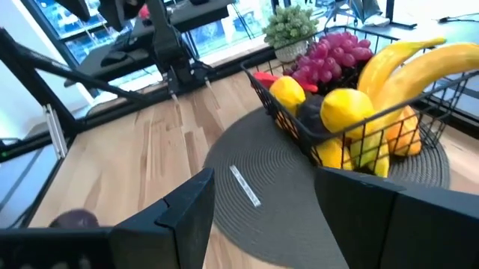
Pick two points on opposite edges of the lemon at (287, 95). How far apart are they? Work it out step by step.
True span ~ 3.7 cm
Edge pixels: (280, 103), (299, 84)
Span in pixels = sqrt((299 - 280)**2 + (103 - 84)**2) = 27 px
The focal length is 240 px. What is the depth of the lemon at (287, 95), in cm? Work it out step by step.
Distance = focal length * true span / span in pixels = 240 * 3.7 / 27 = 32.9 cm
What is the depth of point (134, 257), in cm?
4.0
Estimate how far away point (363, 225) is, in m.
0.072
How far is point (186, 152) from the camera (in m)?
0.500
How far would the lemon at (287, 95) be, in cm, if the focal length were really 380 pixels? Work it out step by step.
Distance = focal length * true span / span in pixels = 380 * 3.7 / 27 = 52.1 cm
